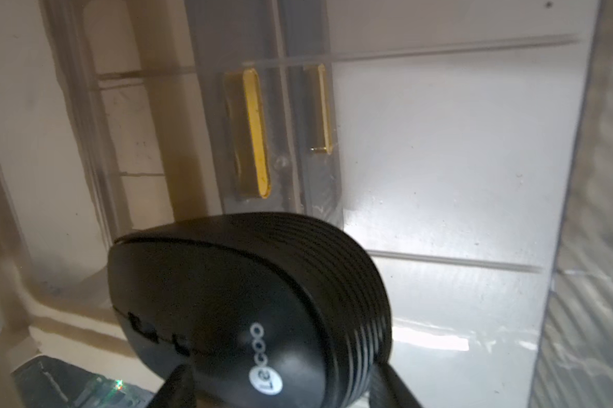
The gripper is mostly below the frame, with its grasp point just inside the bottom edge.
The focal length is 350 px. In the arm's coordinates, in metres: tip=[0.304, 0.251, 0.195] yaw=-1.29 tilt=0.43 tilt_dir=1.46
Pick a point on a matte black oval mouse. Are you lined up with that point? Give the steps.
Matte black oval mouse: at (246, 309)
Spot straight below the gripper: (289, 366)
Error right in the image ≈ -0.015 m
Error up in the image ≈ 0.013 m
Image right, in the arm's axes = (cos(yaw), sin(yaw)) = (cos(-1.29), sin(-1.29)) = (0.277, -0.961)
Image up, in the arm's axes = (-sin(yaw), cos(yaw)) = (0.961, 0.277)
Move = error right × image right + error up × image up = -0.015 × (0.277, -0.961) + 0.013 × (0.961, 0.277) = (0.008, 0.018) m
New position = tip + move = (0.304, 0.251) + (0.008, 0.018) = (0.312, 0.269) m
Distance to move = √(0.008² + 0.018²) = 0.01970 m
Lined up (within 0.02 m)? 0.01970 < 0.02, so yes
